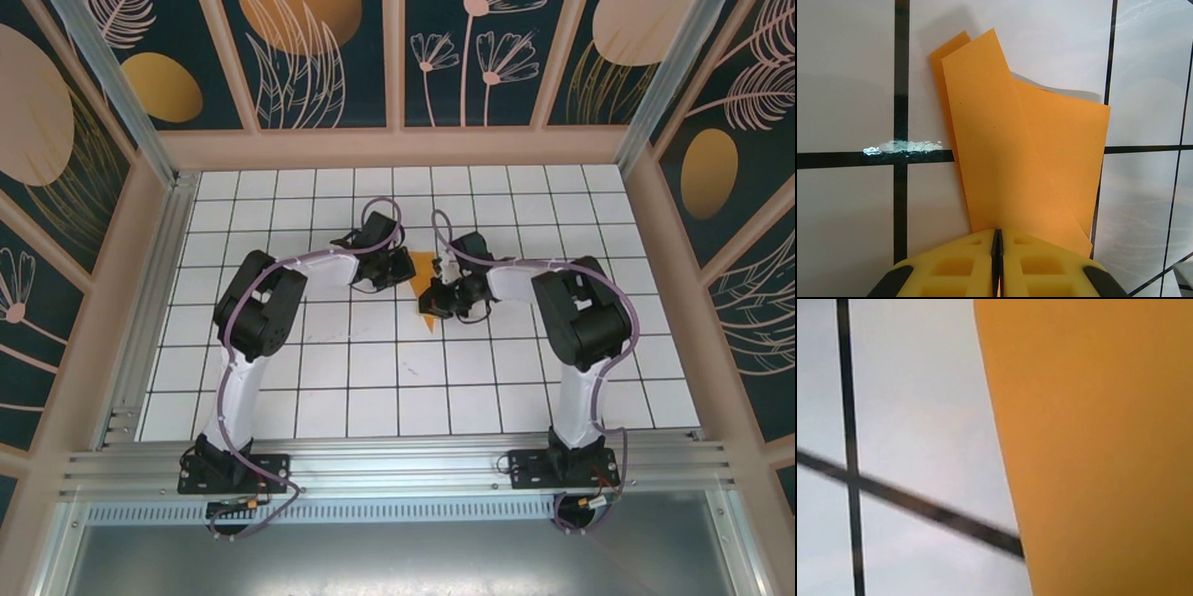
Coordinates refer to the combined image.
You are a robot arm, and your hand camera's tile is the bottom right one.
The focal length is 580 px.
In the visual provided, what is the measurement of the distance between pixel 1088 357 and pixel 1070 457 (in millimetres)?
12

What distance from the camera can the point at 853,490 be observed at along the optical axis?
115 mm

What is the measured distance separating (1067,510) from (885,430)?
0.043 metres

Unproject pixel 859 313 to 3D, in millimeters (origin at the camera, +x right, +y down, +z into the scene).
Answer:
(-23, -23, 104)

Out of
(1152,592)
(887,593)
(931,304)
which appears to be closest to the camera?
(1152,592)

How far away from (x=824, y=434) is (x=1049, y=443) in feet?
0.198

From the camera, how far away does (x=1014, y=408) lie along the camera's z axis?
7.8cm

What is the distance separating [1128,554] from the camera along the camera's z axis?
0.069m

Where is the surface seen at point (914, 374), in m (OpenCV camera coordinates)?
(-0.013, -0.011, 0.096)

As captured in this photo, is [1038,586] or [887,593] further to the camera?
[887,593]

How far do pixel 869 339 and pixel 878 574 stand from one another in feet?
0.148

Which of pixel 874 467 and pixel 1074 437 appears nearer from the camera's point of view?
pixel 1074 437

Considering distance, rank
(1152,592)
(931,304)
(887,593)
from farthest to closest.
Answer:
(887,593) → (931,304) → (1152,592)

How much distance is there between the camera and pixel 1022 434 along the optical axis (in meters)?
0.077

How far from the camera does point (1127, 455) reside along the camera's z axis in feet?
0.222

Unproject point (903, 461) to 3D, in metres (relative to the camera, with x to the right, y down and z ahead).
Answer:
(-0.016, 0.003, 0.102)

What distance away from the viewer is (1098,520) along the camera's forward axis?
0.235ft

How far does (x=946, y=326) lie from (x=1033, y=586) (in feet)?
0.132

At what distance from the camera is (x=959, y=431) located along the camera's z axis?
3.57 inches

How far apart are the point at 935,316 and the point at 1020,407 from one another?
23mm

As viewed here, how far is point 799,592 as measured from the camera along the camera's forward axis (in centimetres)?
14.1

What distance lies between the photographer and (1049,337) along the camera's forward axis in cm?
7.3
